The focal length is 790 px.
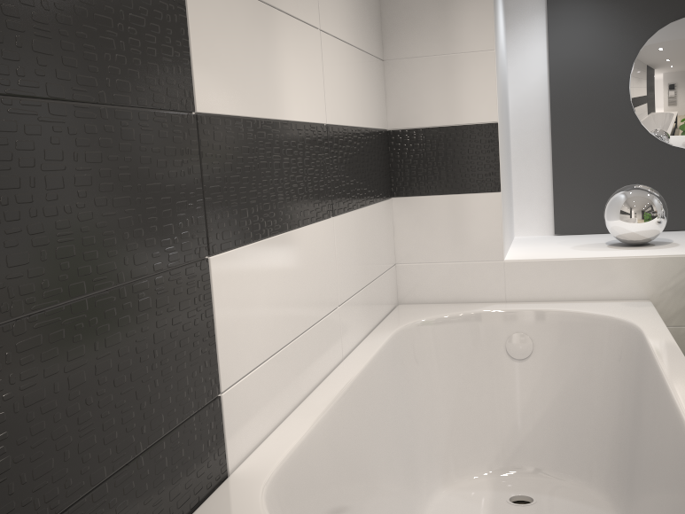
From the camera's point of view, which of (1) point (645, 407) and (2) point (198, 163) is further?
(1) point (645, 407)

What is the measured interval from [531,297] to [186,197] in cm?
202

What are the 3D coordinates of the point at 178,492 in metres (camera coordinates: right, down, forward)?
(-0.29, 0.42, 1.41)

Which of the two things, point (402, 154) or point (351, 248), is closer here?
point (351, 248)

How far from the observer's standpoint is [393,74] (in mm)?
3197

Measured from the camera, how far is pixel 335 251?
2434 mm

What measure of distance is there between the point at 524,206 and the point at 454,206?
0.89 meters

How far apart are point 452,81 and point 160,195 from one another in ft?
6.58

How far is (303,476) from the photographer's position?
5.80 feet

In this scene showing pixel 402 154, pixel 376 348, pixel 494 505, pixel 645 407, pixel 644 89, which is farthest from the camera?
pixel 644 89

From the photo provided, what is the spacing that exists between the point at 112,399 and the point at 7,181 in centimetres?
39

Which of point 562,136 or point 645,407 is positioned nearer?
point 645,407

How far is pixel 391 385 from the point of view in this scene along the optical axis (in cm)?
265

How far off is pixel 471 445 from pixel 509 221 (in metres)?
1.07

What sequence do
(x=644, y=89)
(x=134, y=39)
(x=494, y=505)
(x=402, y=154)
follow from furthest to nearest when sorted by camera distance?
1. (x=644, y=89)
2. (x=402, y=154)
3. (x=494, y=505)
4. (x=134, y=39)

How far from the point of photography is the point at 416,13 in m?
3.14

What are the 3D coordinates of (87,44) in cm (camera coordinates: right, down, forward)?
(-38, -32, 118)

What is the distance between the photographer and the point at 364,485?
2203mm

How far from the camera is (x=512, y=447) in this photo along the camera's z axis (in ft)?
10.0

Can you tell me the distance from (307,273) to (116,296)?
96 centimetres

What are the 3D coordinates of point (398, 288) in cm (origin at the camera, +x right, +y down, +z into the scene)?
(24, 13, 331)

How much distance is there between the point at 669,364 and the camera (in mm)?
2155

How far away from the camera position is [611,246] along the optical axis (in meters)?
3.36
